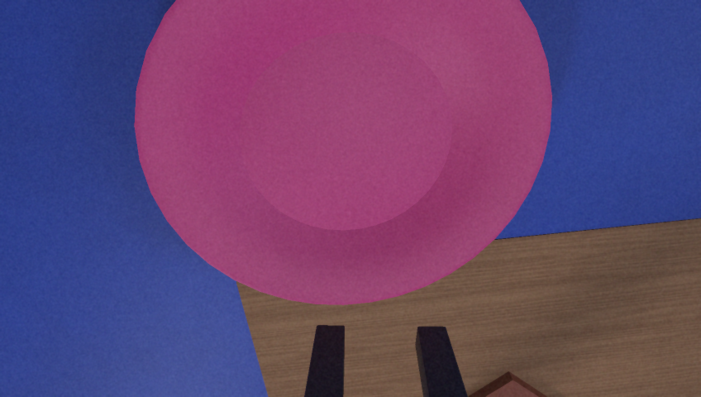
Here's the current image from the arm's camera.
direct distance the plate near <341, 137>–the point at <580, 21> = 11.7 centimeters
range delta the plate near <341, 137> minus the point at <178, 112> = 2.5 centimeters
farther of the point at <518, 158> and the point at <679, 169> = the point at <679, 169>
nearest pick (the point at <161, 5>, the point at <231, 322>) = the point at <161, 5>
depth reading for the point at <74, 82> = 17.2 centimeters
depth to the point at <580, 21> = 17.8 centimeters
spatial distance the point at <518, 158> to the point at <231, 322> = 19.4 centimeters
